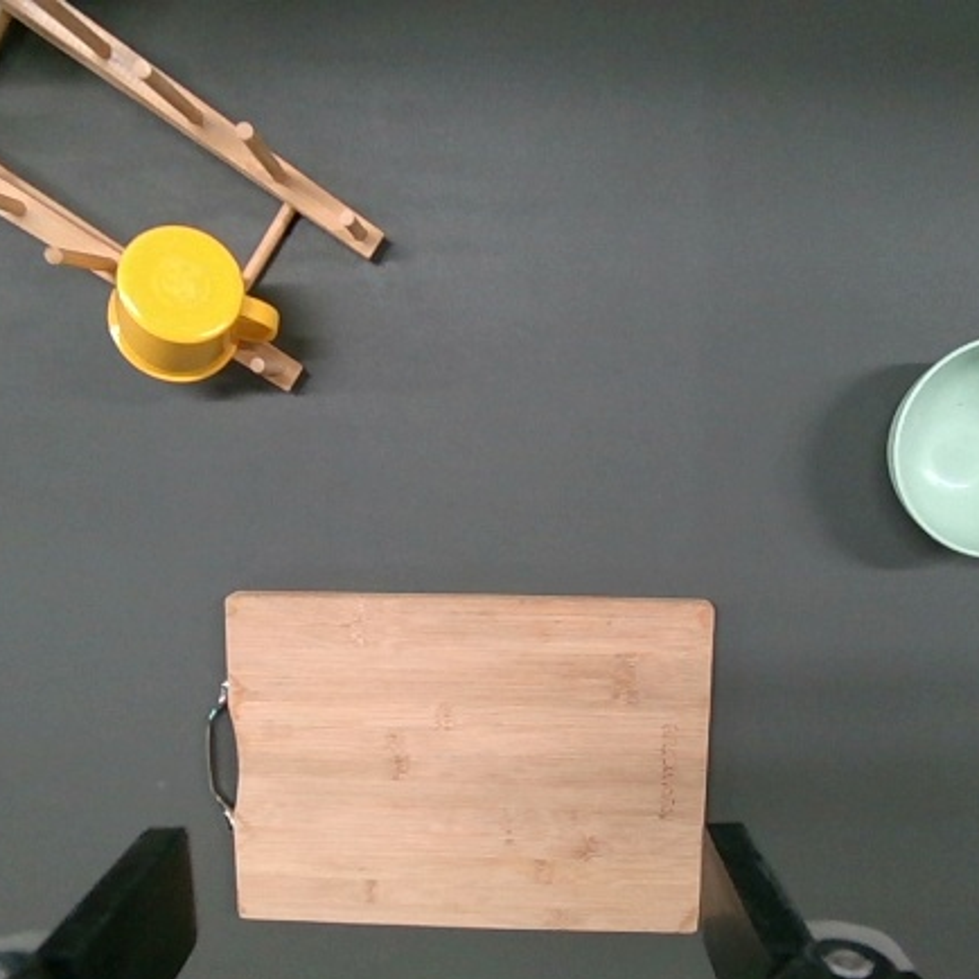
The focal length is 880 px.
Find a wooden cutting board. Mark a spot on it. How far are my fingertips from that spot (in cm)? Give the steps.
Where the fingertips would meet: pixel (450, 881), depth ≈ 16.4 cm
Wooden cutting board: pixel (470, 761), depth ≈ 60.4 cm
Ahead = object depth - fingertip depth = 60.4 - 16.4 = 44.0 cm
Right of the fingertips ≈ -1.4 cm
Down from the fingertips ≈ 8.3 cm
Straight-line distance = √(ahead² + right² + down²) = √(44.0² + (-1.4)² + 8.3²) = 44.8 cm
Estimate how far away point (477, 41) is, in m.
0.552
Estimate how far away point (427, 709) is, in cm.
60.0
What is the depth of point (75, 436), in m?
0.595
